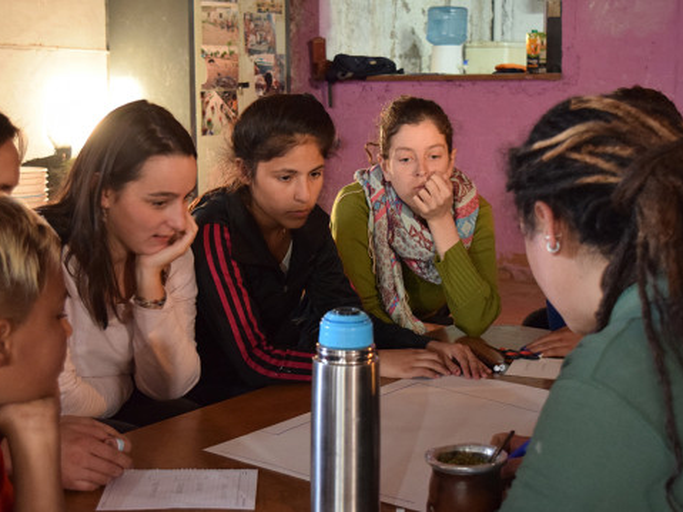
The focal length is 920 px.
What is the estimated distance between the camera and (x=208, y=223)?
6.63 ft

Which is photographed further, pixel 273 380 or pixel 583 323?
pixel 273 380

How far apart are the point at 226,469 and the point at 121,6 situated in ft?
11.6

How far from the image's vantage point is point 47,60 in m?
3.99

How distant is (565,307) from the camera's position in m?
1.10

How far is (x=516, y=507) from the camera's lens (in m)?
0.93

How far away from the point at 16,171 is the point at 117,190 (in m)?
0.23

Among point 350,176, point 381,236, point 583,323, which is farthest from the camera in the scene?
point 350,176

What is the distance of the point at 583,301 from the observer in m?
1.08

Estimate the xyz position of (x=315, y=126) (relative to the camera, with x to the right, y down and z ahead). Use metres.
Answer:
(-0.06, -0.30, 2.14)

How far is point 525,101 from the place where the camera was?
5196 millimetres

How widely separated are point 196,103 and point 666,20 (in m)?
2.49

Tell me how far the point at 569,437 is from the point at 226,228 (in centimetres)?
123

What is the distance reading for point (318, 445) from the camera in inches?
40.7

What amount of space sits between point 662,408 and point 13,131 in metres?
1.25

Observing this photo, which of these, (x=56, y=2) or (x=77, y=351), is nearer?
(x=77, y=351)

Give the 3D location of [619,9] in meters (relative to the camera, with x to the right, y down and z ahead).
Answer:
(1.49, -1.32, 4.97)

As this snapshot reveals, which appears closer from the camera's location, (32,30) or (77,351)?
(77,351)

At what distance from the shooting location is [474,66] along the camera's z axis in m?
6.26

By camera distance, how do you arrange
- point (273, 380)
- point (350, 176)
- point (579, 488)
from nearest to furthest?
point (579, 488)
point (273, 380)
point (350, 176)

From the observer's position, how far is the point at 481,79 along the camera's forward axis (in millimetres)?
5292

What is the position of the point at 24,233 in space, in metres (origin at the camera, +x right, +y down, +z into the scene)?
(-0.39, -0.03, 1.11)

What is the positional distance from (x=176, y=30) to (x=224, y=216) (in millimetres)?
2716
